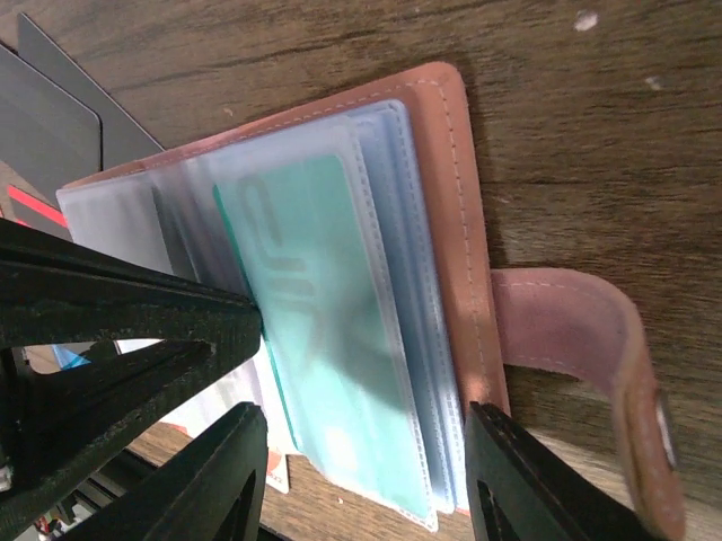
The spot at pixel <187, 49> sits 0.114 m from the camera.
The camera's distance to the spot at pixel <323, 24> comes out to 0.091 m.
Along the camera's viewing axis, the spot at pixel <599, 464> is 0.093 m out.
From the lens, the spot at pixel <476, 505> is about 0.090 m away.
